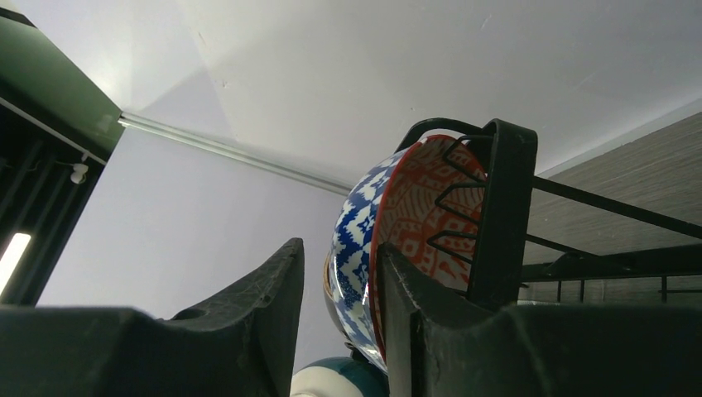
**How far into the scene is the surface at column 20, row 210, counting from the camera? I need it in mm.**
roughly 1937 millimetres

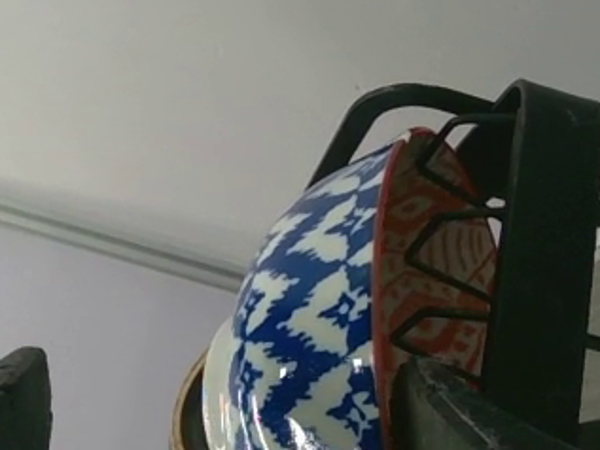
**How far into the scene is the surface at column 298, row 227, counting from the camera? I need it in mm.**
roughly 158 millimetres

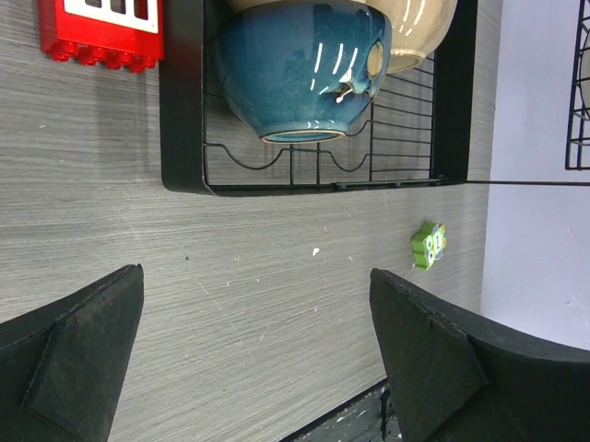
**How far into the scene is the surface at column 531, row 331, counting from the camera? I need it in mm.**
roughly 785 millimetres

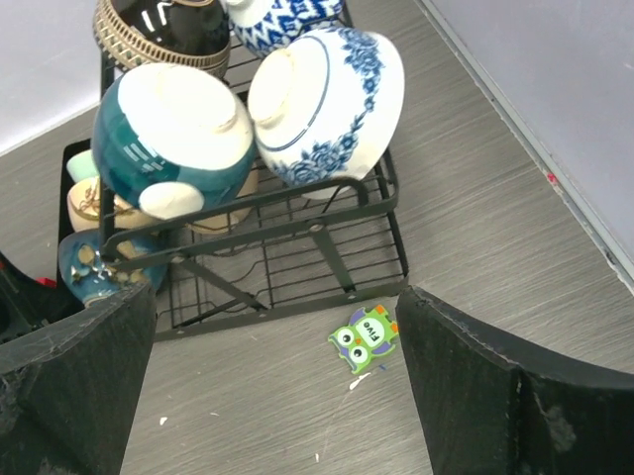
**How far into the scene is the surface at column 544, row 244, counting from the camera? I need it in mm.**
roughly 476 millimetres

